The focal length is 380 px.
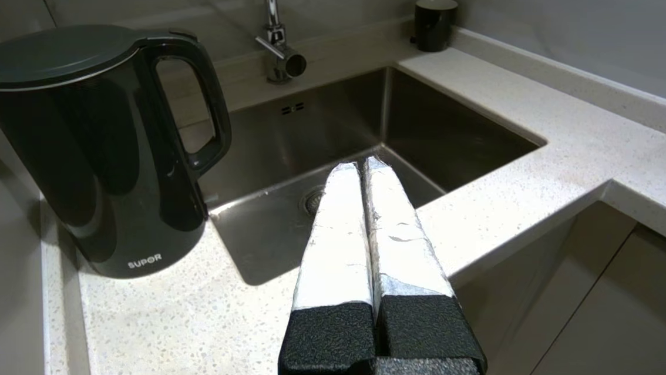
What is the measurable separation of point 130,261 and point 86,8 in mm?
447

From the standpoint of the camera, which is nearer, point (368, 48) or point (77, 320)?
point (77, 320)

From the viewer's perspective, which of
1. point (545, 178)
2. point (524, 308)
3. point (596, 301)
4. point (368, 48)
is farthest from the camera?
point (368, 48)

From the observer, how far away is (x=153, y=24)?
663 millimetres

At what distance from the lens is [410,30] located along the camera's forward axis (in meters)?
0.958

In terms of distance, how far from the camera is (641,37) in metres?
0.612

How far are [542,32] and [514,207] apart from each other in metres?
0.437

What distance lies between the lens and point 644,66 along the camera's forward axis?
2.040 ft

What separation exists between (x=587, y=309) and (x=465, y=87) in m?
0.461

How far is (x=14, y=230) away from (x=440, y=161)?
727 mm

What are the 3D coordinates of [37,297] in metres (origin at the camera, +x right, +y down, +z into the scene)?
(-0.266, 0.099, 0.333)

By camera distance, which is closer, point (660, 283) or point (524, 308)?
point (660, 283)

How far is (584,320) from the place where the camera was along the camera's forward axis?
2.257 feet

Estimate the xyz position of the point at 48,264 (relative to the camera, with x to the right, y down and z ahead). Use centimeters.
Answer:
(-28.8, 7.8, 37.5)

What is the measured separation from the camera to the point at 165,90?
72.2 centimetres

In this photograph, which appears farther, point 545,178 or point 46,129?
point 545,178

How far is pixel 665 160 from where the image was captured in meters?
0.564

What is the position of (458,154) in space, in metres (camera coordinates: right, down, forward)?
(0.254, -0.065, 0.780)

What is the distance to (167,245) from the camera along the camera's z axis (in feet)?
1.366

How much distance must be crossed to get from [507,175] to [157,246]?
467mm

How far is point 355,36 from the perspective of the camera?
897 mm

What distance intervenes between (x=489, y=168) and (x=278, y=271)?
43.8 centimetres

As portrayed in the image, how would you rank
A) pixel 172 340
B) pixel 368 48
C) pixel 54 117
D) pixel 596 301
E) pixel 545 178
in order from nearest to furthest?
pixel 54 117 < pixel 172 340 < pixel 545 178 < pixel 596 301 < pixel 368 48
